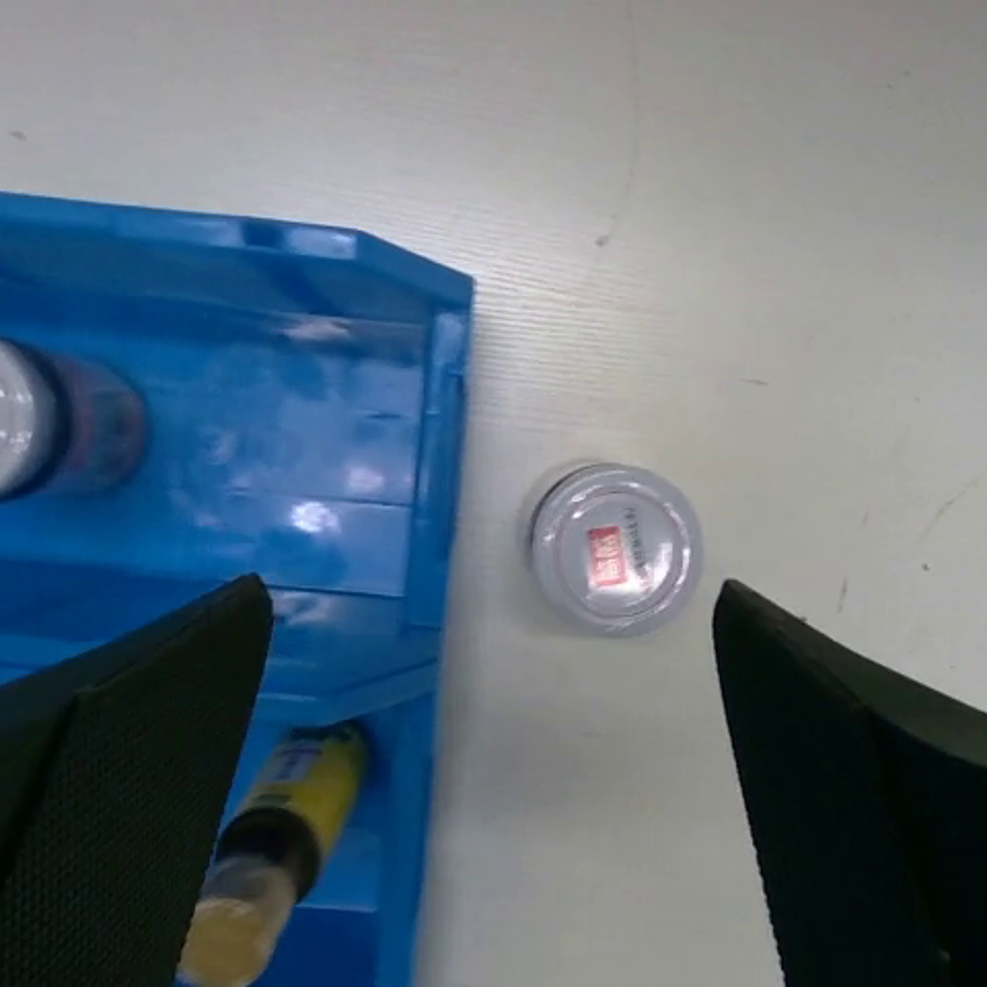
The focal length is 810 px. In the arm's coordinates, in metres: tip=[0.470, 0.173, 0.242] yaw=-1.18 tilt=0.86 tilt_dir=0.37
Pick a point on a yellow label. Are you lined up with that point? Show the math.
Yellow label: pixel (309, 776)
Going straight down, the gripper lands at: (494, 528)
Offset right in the image ≈ -0.069 m
Offset up in the image ≈ -0.091 m
Image right, in the arm's axes = (cos(yaw), sin(yaw)) = (cos(-1.18), sin(-1.18)) = (0.381, -0.925)
Image up, in the arm's axes = (-sin(yaw), cos(yaw)) = (0.925, 0.381)
Move = offset right · image right + offset up · image up = -0.069 · (0.381, -0.925) + (-0.091) · (0.925, 0.381) = (-0.110, 0.029) m
Target = tip + move = (0.470, 0.173) + (-0.110, 0.029) = (0.360, 0.202) m
Length of the move = √((-0.110)² + 0.029²) = 0.114 m
Lined up (within 0.02 m)? 0.114 ≥ 0.02, so no
